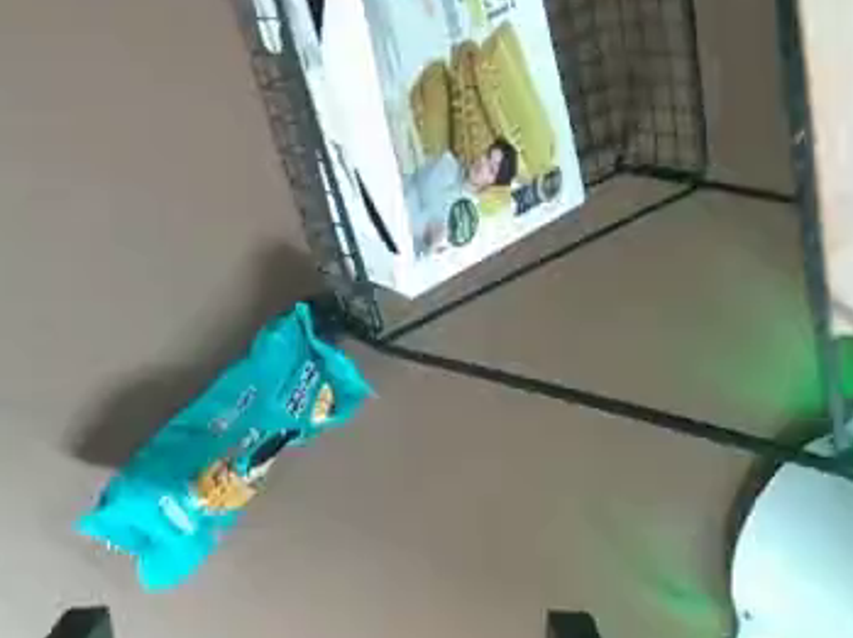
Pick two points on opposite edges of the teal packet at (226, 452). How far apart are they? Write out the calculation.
Actual size ≈ 11.1 cm
Endpoints: (127, 552), (331, 348)
Apparent size = √((331 - 127)² + (552 - 348)²) = 288 px
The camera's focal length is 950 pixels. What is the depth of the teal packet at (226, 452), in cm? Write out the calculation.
Distance = focal length × actual size / apparent size = 950 × 11.1 / 288 = 36.6 cm
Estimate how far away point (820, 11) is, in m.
0.235
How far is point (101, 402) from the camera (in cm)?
37.3
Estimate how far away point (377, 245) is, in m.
0.358
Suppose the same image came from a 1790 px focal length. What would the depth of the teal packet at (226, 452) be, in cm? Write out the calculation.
Distance = focal length × actual size / apparent size = 1790 × 11.1 / 288 = 69.0 cm
